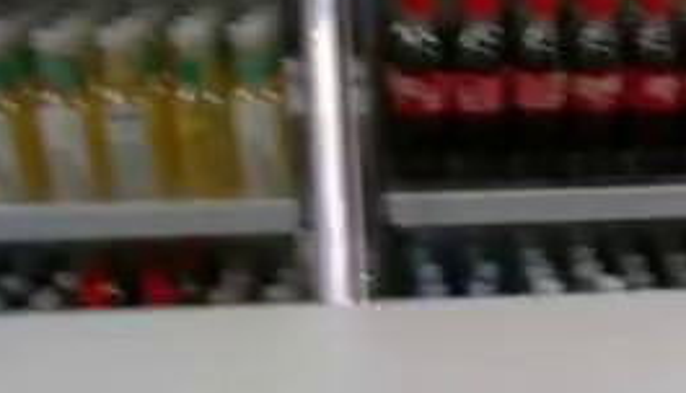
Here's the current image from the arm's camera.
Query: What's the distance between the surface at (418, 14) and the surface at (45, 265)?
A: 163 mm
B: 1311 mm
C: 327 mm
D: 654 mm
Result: D
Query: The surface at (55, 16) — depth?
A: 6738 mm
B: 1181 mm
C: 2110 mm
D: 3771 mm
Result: B
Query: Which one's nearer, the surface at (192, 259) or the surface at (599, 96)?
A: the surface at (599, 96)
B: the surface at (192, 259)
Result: A
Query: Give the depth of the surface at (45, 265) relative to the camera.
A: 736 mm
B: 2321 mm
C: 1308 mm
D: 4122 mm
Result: C
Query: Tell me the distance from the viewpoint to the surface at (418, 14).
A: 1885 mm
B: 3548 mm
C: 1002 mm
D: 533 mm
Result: C
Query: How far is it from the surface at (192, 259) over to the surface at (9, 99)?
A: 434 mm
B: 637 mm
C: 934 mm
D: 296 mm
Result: D
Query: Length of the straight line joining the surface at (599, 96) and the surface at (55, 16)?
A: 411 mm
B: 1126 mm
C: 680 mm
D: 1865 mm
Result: C
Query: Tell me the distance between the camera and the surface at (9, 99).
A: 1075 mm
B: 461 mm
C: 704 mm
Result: A
